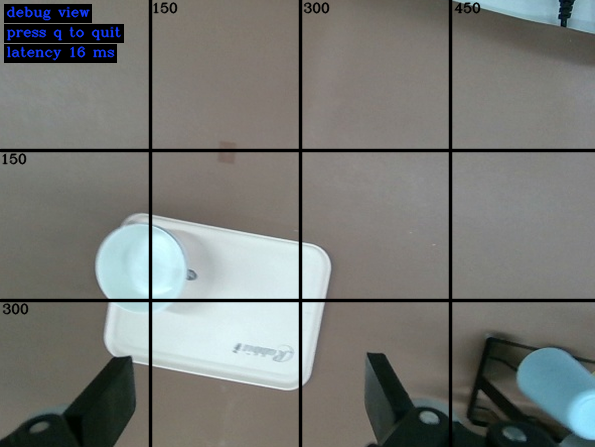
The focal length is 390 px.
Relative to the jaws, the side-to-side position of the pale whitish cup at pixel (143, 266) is 17.8 centimeters to the left.
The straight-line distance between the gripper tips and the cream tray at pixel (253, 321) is 41.8 centimeters.
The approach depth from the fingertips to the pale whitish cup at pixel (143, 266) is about 38.4 centimeters.
